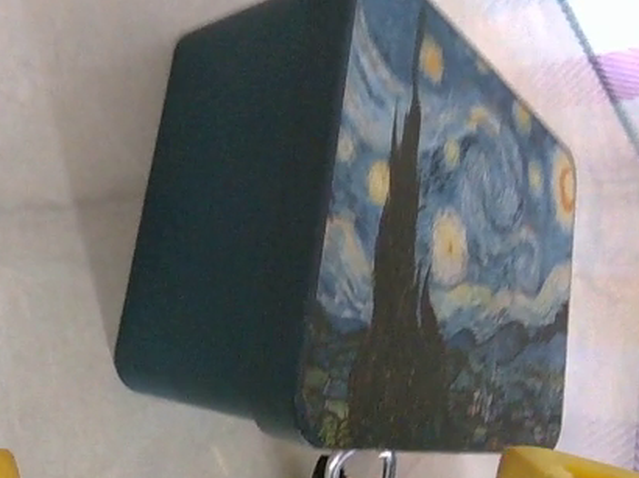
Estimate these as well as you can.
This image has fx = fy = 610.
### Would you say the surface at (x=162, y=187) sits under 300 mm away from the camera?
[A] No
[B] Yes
B

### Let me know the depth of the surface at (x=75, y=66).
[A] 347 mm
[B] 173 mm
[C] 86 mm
B

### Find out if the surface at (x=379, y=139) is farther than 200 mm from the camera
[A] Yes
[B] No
B

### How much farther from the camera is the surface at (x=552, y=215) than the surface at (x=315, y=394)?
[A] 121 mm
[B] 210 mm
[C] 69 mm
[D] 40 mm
A

